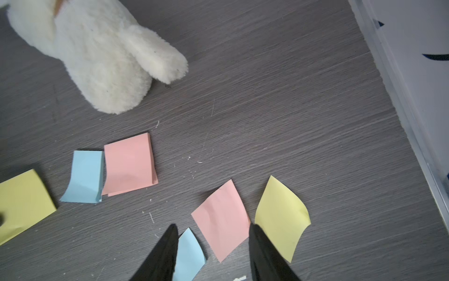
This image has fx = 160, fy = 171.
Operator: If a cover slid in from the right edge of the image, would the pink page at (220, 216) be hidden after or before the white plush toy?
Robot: before
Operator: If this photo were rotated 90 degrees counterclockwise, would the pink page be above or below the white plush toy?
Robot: above
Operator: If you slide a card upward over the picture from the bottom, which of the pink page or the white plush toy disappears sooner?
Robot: the pink page
